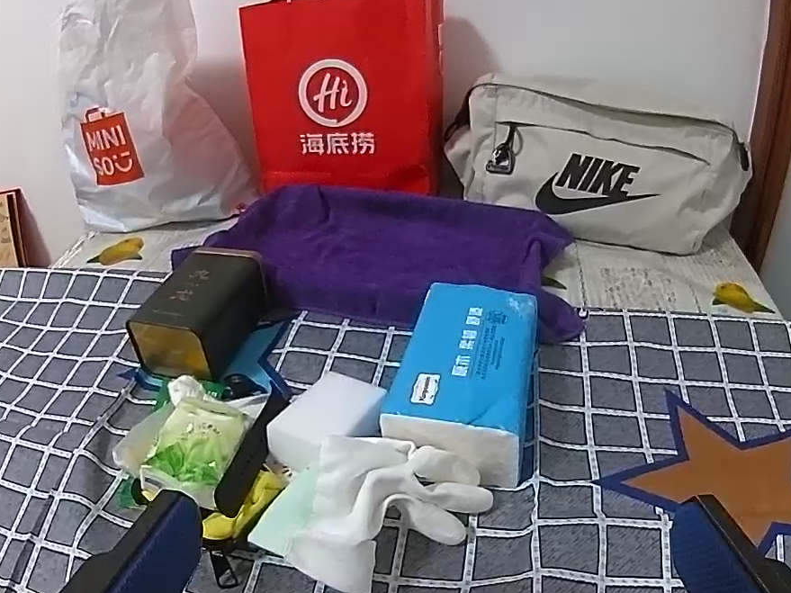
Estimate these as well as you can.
**Which one is more distant from the lens: the purple towel or the white sponge block at (343,405)?**
the purple towel

**What width must the gripper clear to close on the blue tissue pack? Measure in metres.**
0.089 metres

**Could you estimate how far the blue tissue pack is from the camera? Measure in metres.**
0.349 metres

